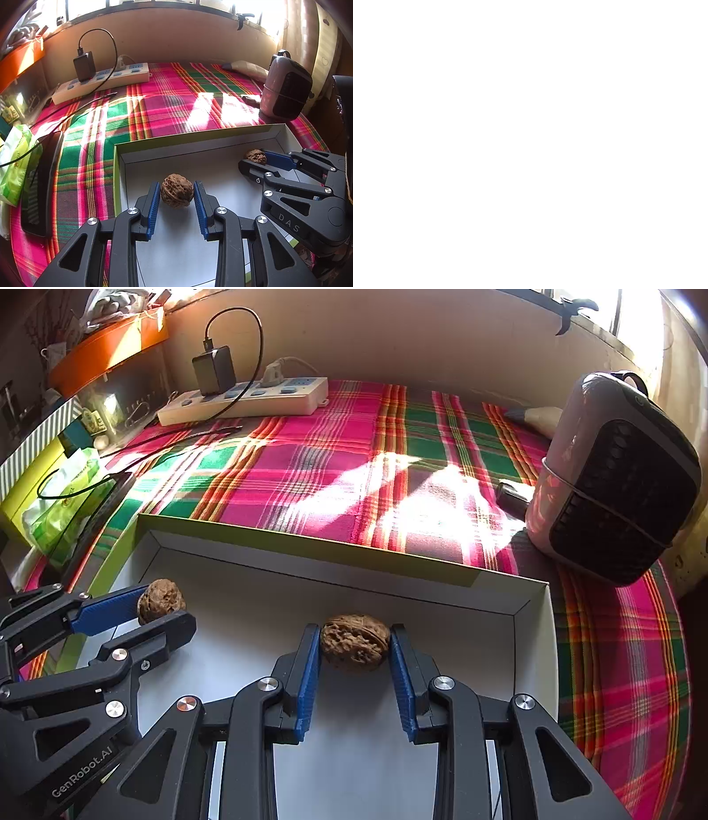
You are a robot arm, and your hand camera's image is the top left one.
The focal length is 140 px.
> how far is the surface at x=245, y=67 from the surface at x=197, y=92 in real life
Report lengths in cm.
24.3 cm
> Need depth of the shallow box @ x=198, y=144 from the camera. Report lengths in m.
0.151 m
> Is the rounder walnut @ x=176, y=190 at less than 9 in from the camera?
Yes
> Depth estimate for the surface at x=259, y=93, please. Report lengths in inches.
11.7 in
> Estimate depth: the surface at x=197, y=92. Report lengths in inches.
10.1 in
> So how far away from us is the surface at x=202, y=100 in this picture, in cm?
23.4 cm
